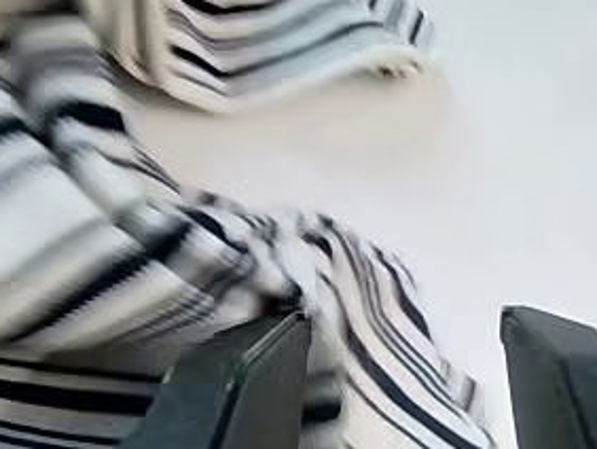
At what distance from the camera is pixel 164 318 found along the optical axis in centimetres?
9.8

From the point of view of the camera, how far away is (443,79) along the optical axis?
226 mm

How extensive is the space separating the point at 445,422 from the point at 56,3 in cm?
11.2

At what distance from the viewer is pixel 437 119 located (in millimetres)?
212

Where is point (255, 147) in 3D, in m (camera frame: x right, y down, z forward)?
(-0.010, -0.019, 0.165)

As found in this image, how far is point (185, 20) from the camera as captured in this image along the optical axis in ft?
0.575

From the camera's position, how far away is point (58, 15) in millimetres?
130

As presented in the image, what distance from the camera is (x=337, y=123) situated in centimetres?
18.5

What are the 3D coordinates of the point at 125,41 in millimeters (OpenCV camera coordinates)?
(-35, -37, 146)

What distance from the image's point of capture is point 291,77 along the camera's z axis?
0.183 metres

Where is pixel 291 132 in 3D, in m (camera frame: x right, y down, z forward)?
(-0.001, -0.024, 0.174)

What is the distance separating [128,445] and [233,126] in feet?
0.357

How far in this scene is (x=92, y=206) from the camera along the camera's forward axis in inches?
3.86

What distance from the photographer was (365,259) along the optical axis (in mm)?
154
